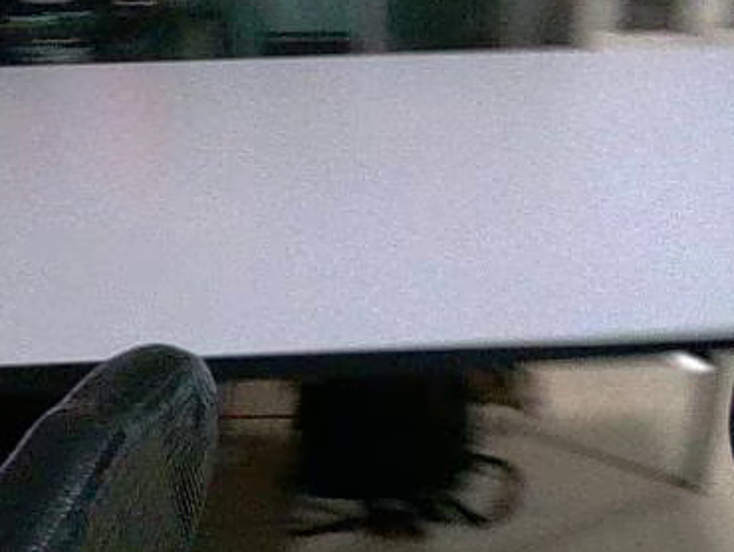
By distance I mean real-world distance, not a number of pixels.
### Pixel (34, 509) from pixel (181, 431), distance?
approximately 2.3 cm

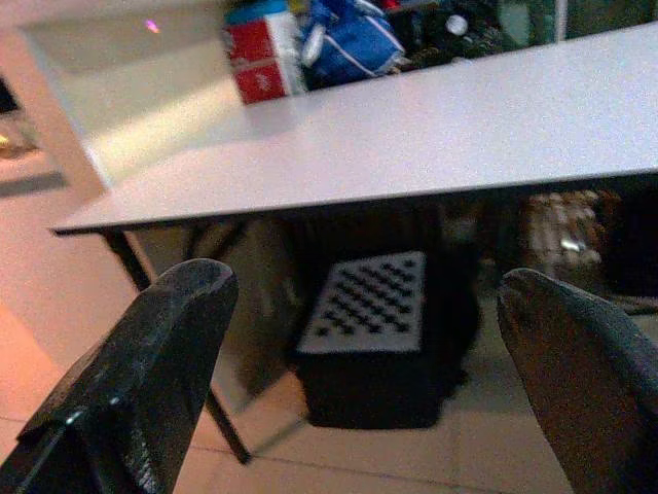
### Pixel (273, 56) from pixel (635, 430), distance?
approximately 112.4 cm

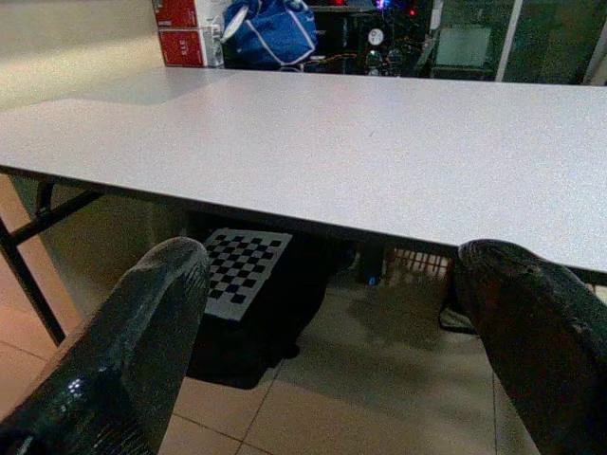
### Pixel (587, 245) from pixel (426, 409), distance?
approximately 65.6 cm

